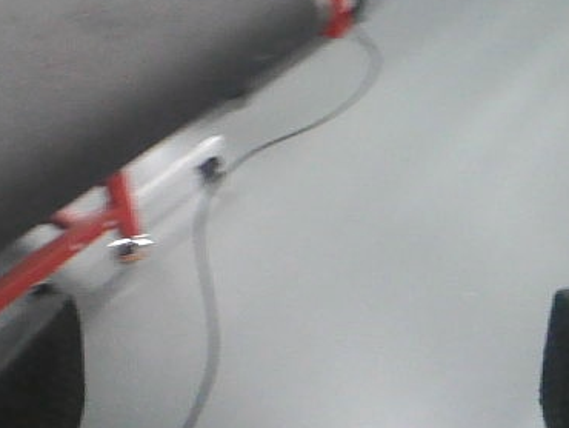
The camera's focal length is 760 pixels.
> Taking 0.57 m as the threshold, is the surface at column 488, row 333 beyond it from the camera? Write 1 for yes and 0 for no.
1
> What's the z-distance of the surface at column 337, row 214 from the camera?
1.64 m.
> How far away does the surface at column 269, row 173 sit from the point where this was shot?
1.78 m.
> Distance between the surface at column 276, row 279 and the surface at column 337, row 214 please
0.22 m.
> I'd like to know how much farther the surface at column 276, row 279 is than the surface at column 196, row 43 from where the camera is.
0.83 m.
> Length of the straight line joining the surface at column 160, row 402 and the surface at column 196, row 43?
0.81 m.
